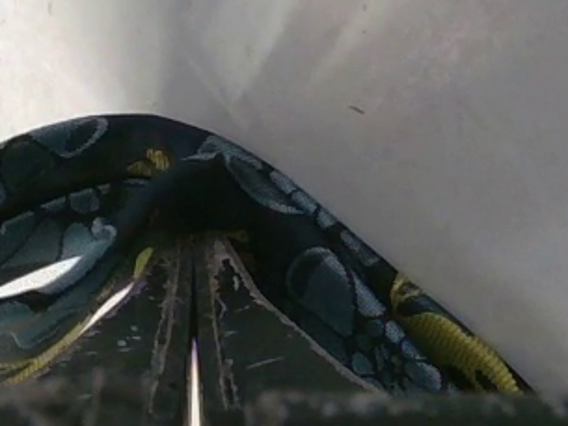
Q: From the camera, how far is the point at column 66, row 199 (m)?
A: The point at column 66, row 199 sits about 0.136 m away.
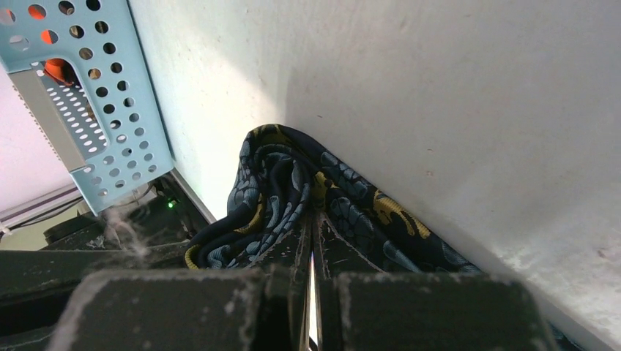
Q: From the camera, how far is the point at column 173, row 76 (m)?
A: The point at column 173, row 76 sits about 0.226 m away.
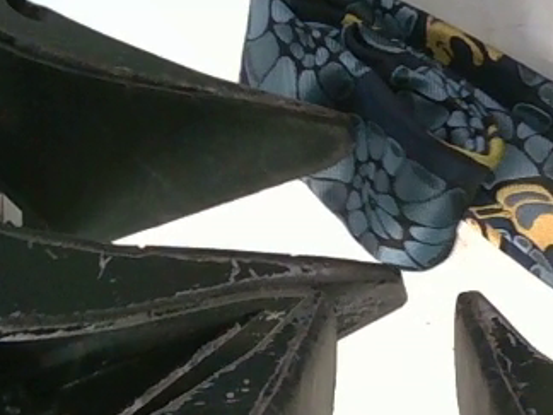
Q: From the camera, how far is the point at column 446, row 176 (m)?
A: The point at column 446, row 176 sits about 0.167 m away.
